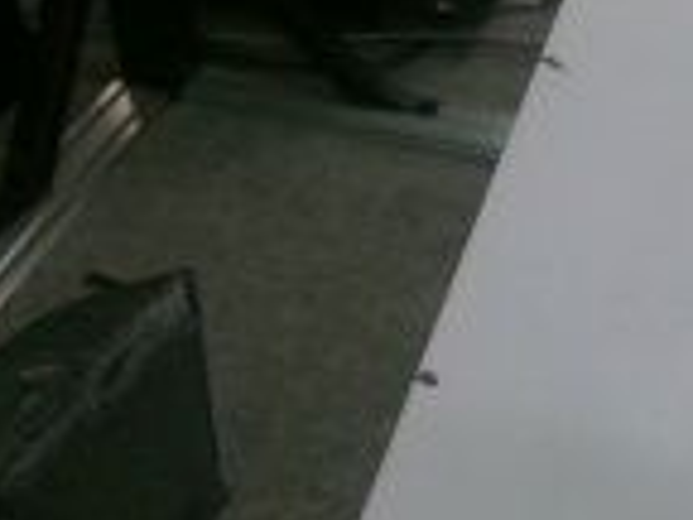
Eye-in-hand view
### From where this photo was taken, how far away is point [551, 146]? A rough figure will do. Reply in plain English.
Seen from the camera, point [551, 146] lies at a depth of 10 in.

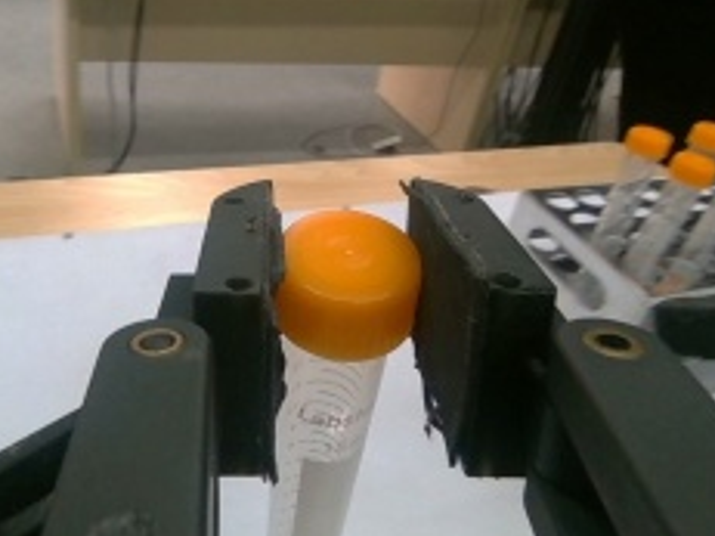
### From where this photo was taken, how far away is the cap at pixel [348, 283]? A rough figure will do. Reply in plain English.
Seen from the camera, the cap at pixel [348, 283] lies at a depth of 4 in.

